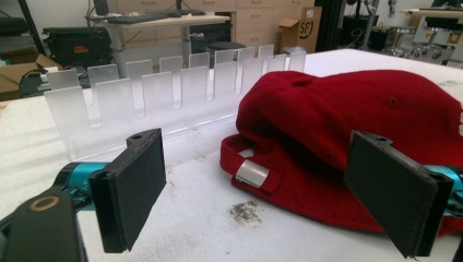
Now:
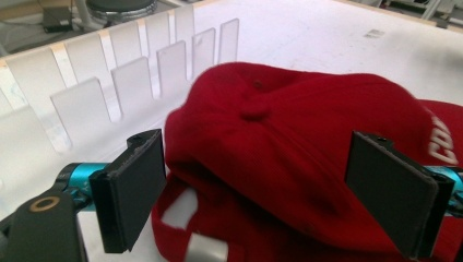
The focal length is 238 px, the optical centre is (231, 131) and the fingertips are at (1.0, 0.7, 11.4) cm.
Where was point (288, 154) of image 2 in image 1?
[319, 101]
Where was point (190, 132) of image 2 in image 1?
[257, 91]
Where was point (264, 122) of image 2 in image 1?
[307, 86]
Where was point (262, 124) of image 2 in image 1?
[304, 87]
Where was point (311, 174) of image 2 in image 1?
[335, 113]
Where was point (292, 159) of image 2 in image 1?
[321, 104]
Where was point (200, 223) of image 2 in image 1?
[252, 161]
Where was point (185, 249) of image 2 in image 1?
[239, 166]
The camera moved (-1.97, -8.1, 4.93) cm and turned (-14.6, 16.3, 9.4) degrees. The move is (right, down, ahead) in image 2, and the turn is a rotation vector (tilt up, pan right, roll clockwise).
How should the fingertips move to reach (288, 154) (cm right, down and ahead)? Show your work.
Same point in image 1: (319, 101)
Lens distortion: small
Corrected for the turn = (319, 101) rotated by (14.6, -16.3, -9.4) degrees = (240, 31)
Disparity in y = 31 - 154 = -123 px
Pixels from centre = 31 - 131 = -100 px
Depth = (focal length · move down - pixels from centre · move ahead) / disparity = (238 · (-8.1) - (-100) · 4.93) / (-123) = (-1927.8 - (-493)) / (-123) = -1434.8 / (-123) = 11.7 cm
Right of the camera = (x - centre x) · depth / focal length = (288 - 231) · 11.7 / 238 = 2.8 cm
Down from the camera = (y - centre y) · depth / focal length = (154 - 131) · 11.7 / 238 = 1.1 cm
From the fingertips = (right, down, depth) - fingertips = (2.8, 1.1, 11.7) - (1.0, 0.7, 11.4) = (1.8, 0.4, 0.3) cm
Between the fingers? yes
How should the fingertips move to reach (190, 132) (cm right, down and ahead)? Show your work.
Same point in image 1: (257, 91)
Lens distortion: small
Corrected for the turn = (257, 91) rotated by (14.6, -16.3, -9.4) degrees = (175, 25)
Disparity in y = 25 - 132 = -107 px
Pixels from centre = 25 - 131 = -106 px
Depth = (focal length · move down - pixels from centre · move ahead) / disparity = (238 · (-8.1) - (-106) · 4.93) / (-107) = (-1927.8 - (-522.58)) / (-107) = -1405.22 / (-107) = 13.1 cm
Right of the camera = (x - centre x) · depth / focal length = (190 - 231) · 13.1 / 238 = -2.3 cm
Down from the camera = (y - centre y) · depth / focal length = (132 - 131) · 13.1 / 238 = 0.1 cm
From the fingertips = (right, down, depth) - fingertips = (-2.3, 0.1, 13.1) - (1.0, 0.7, 11.4) = (-3.3, -0.6, 1.7) cm
Between the fingers? no
